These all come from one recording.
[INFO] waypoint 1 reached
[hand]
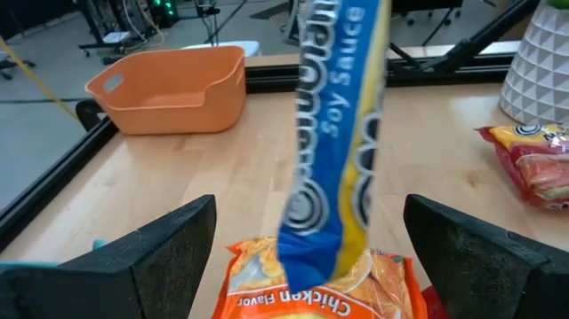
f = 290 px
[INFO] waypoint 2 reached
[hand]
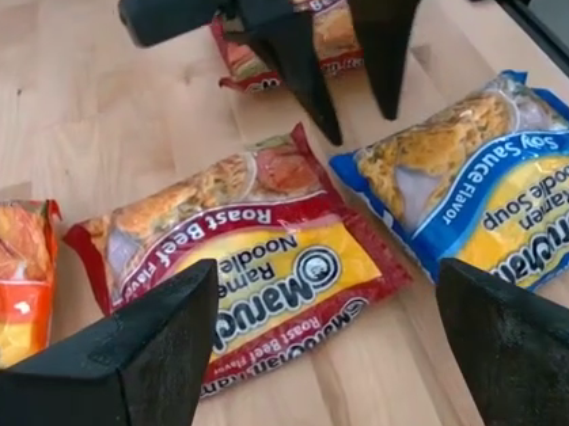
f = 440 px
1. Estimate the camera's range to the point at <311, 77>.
20.3 centimeters
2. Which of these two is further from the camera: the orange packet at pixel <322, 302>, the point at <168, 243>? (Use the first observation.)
The orange packet at pixel <322, 302>
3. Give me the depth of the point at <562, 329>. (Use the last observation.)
6.8 centimeters
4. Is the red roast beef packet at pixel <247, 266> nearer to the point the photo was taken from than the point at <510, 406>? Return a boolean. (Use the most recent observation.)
False
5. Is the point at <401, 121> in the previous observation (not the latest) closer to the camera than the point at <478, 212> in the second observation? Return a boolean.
False
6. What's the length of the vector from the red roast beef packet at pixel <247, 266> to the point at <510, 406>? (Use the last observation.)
14.3 centimeters
